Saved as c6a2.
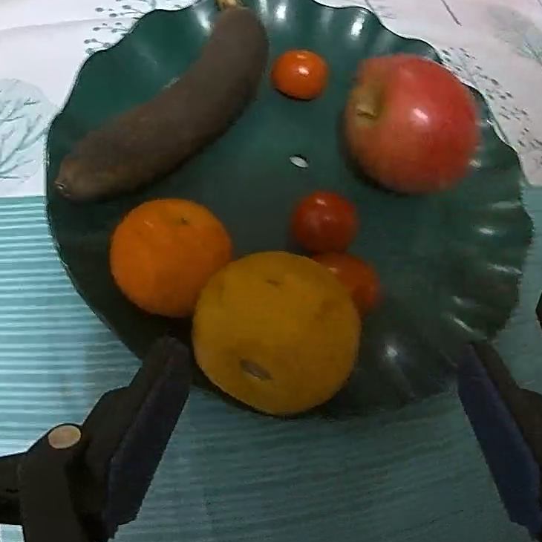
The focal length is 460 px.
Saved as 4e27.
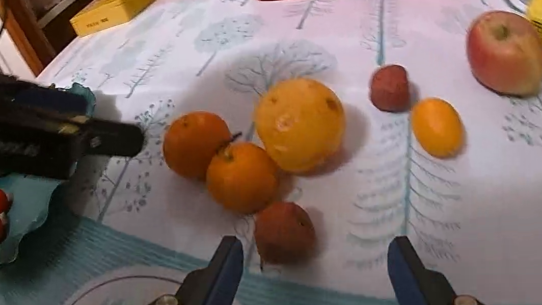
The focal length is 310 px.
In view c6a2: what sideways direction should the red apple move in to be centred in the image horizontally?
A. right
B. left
B. left

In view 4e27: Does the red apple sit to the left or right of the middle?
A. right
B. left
A. right

